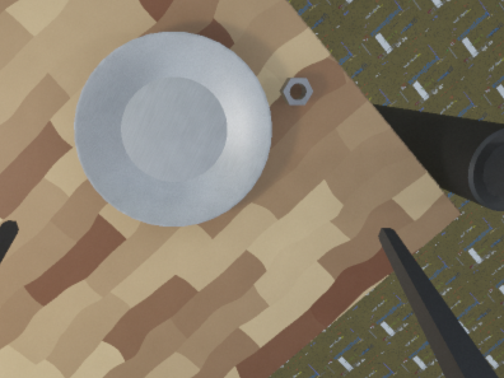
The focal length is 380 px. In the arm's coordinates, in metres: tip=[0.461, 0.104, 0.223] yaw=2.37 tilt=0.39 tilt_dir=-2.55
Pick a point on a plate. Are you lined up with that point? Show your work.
Plate: pixel (172, 129)
Going straight down, the gripper lands at: (183, 121)
Offset right in the image ≈ -0.011 m
Offset up in the image ≈ -0.008 m
Image right, in the arm's axes = (cos(yaw), sin(yaw)) = (cos(2.37), sin(2.37)) = (-0.717, 0.697)
Image up, in the arm's axes = (-sin(yaw), cos(yaw)) = (-0.697, -0.717)
Move = offset right × image right + offset up × image up = -0.011 × (-0.717, 0.697) + (-0.008) × (-0.697, -0.717) = (0.013, -0.002) m
Goal = tip + move = (0.461, 0.104) + (0.013, -0.002) = (0.474, 0.102) m
Distance to move = √(0.013² + (-0.002)²) = 0.013 m
Lined up (within 0.02 m)? 0.013 < 0.02, so yes
